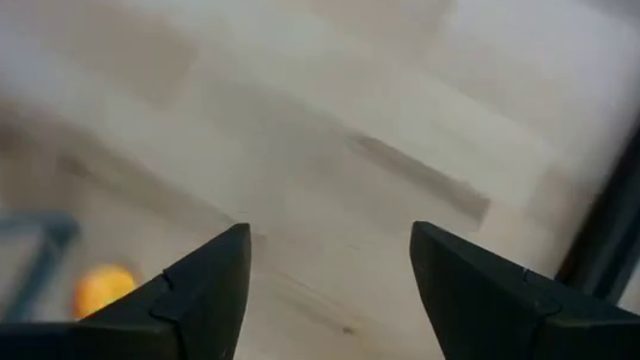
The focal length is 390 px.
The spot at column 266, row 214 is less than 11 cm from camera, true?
No.

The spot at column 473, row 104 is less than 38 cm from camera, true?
Yes.

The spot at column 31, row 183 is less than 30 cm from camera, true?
Yes.

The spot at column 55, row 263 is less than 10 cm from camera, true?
No.

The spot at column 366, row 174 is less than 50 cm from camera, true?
Yes.

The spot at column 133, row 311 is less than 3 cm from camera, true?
No.

